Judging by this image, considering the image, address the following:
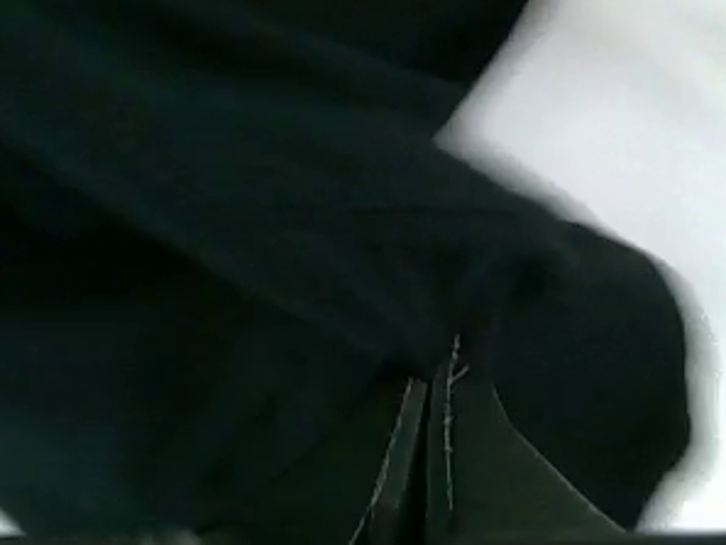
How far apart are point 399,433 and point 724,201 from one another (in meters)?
0.195

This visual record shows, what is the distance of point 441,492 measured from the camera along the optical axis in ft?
0.287

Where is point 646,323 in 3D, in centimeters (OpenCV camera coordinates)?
(7.6, 1.4, 25.4)

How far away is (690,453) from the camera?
0.258 m

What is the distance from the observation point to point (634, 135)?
0.282 m

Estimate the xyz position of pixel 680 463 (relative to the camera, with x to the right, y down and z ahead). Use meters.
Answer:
(0.087, 0.052, 0.258)

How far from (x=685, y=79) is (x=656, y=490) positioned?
12.0 centimetres

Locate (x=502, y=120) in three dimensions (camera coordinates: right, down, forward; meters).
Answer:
(0.044, -0.048, 0.302)

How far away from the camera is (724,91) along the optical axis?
0.273 metres

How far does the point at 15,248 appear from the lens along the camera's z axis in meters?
0.218

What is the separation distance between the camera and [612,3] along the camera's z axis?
29.4 cm

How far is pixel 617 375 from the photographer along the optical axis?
0.814 feet

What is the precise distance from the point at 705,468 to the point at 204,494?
131mm

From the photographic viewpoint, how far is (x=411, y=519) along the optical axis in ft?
0.275

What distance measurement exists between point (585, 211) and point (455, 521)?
21.7 centimetres

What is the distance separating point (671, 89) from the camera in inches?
11.04
